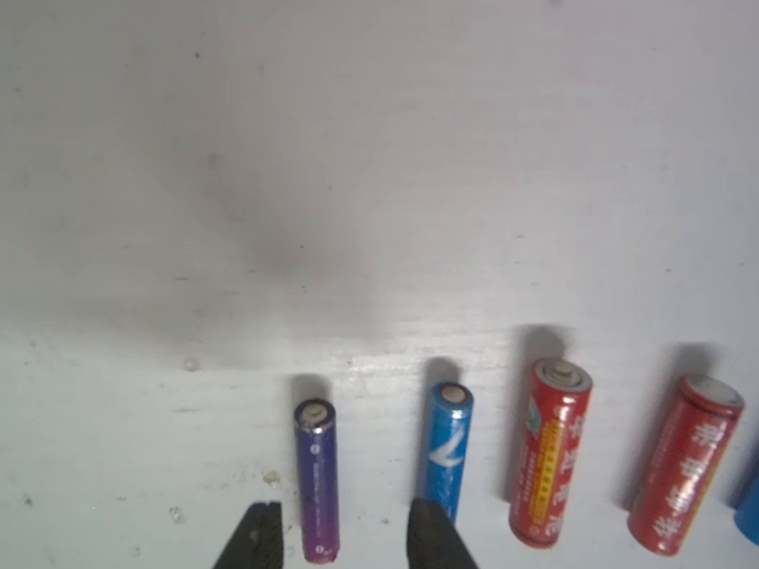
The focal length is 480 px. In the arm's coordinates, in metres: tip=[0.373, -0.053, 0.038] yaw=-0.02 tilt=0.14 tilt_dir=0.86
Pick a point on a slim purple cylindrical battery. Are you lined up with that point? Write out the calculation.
Slim purple cylindrical battery: at (316, 483)
Spot straight below the gripper: (343, 437)
Gap right in the image ≈ -0.007 m
Gap up in the image ≈ -0.010 m
Image right, in the arm's axes = (cos(yaw), sin(yaw)) = (cos(-0.02), sin(-0.02)) = (1.000, -0.020)
Image up, in the arm's axes = (-sin(yaw), cos(yaw)) = (0.020, 1.000)
Move = gap right · image right + gap up · image up = -0.007 · (1.000, -0.020) + (-0.010) · (0.020, 1.000) = (-0.007, -0.010) m
Target = tip + move = (0.373, -0.053) + (-0.007, -0.010) = (0.366, -0.063) m
Distance to move = √((-0.007)² + (-0.010)²) = 0.012 m
Lined up (within 0.02 m)? 0.012 < 0.02, so yes
